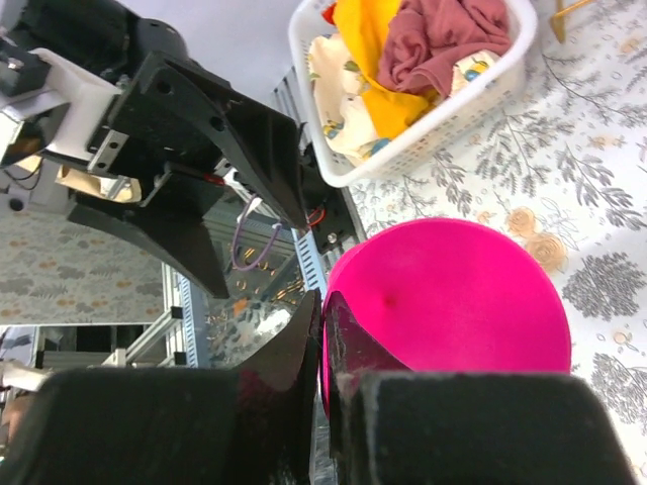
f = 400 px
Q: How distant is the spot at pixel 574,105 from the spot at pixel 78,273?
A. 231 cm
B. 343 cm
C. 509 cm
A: A
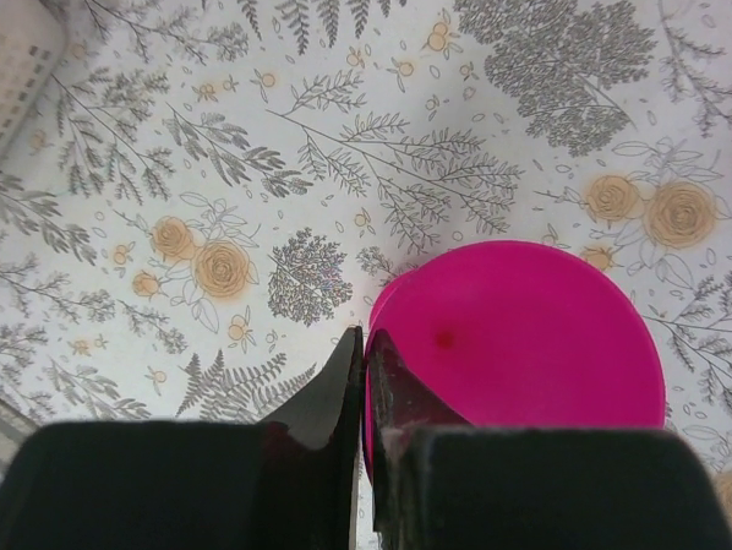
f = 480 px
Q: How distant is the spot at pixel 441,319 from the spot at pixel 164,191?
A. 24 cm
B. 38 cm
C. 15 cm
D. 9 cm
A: A
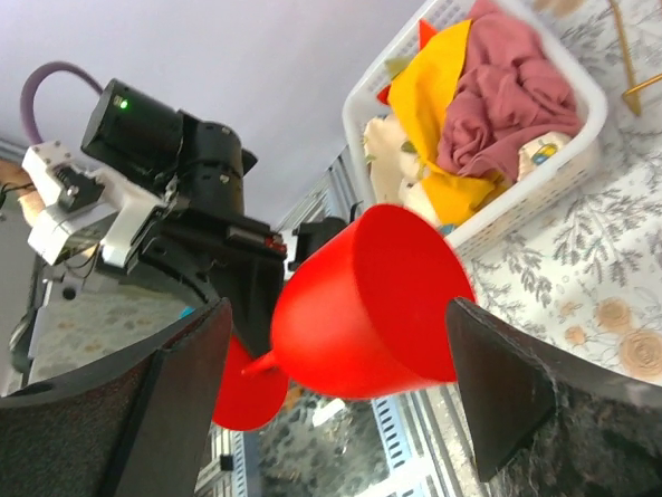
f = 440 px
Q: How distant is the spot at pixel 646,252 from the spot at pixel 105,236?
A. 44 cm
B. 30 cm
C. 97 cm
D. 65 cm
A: A
